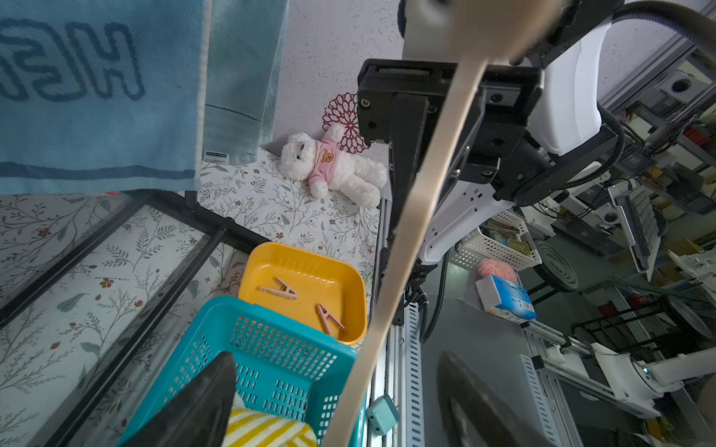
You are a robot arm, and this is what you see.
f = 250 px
Input: Is the point at x=141, y=69 nearer to the camera than the white teddy bear seen at x=333, y=165, or the other way round?
Output: the point at x=141, y=69
Input: Is the point at x=129, y=180 nearer to the camera than the point at x=518, y=260, or the other way round?
Output: the point at x=129, y=180
Input: Is the point at x=465, y=231 nearer to the camera than the point at x=94, y=191, or the other way round?
Output: the point at x=94, y=191
Input: Is the point at x=561, y=178 nearer to the camera than the point at x=237, y=209, or the other way round?
Output: the point at x=561, y=178
